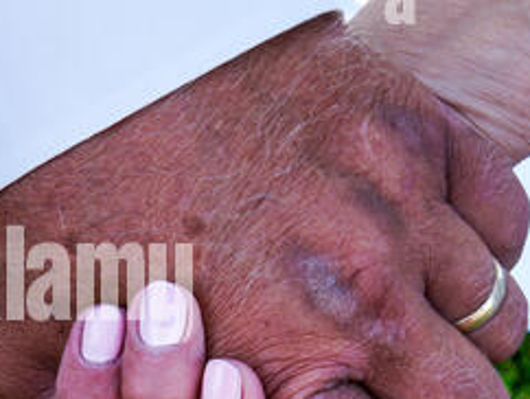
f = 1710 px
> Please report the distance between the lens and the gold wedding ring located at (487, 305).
44.4 centimeters
